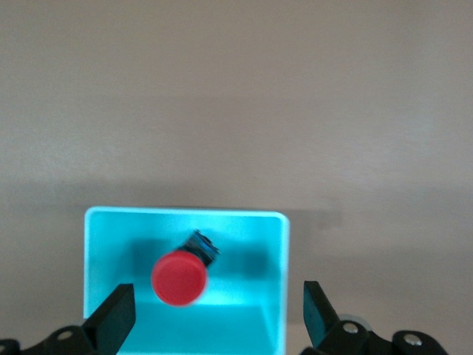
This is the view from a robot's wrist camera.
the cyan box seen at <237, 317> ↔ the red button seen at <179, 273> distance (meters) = 0.095
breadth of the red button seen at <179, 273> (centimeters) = 3.6
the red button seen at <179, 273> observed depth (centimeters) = 19.0
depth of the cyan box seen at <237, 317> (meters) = 0.252
